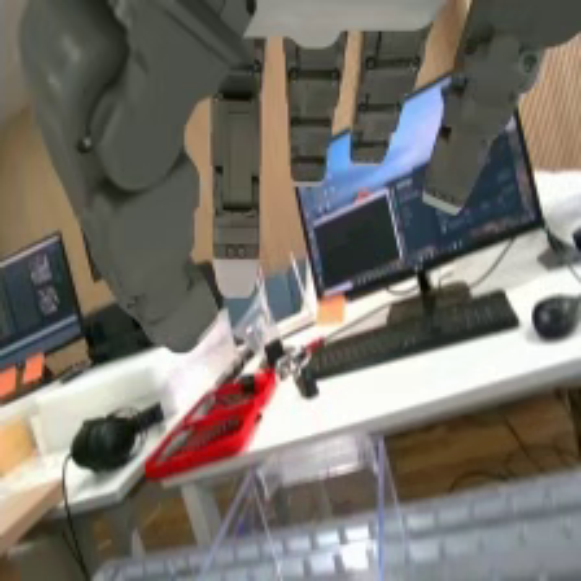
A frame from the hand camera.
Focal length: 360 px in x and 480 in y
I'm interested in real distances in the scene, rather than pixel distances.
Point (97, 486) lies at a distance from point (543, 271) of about 104.5 centimetres.
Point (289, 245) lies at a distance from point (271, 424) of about 211.7 centimetres.
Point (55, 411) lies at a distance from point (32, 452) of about 22.1 centimetres.
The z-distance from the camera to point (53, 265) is 134.3 centimetres.
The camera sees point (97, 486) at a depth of 73.7 centimetres.
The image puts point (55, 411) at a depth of 108.5 centimetres.
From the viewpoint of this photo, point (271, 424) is 67.6 centimetres away.
